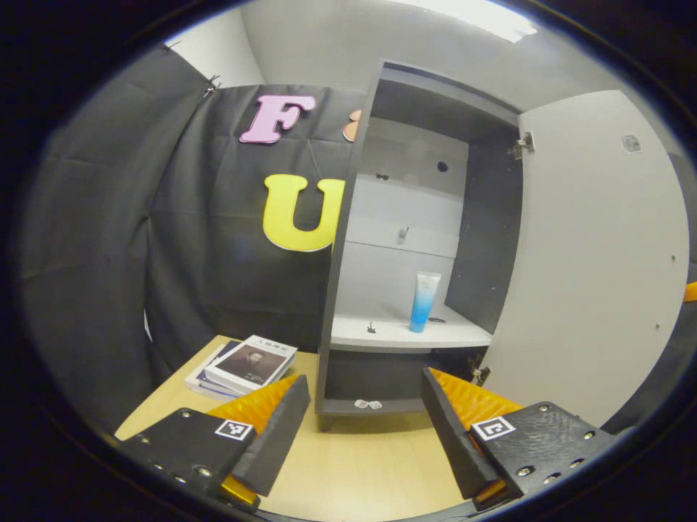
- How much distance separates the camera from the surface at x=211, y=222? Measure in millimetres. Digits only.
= 834
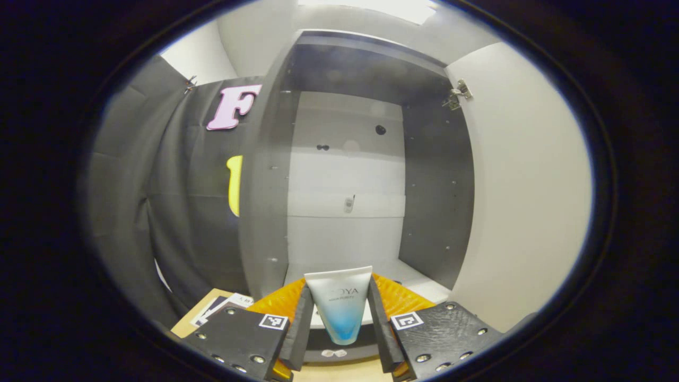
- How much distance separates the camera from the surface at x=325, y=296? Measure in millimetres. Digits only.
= 113
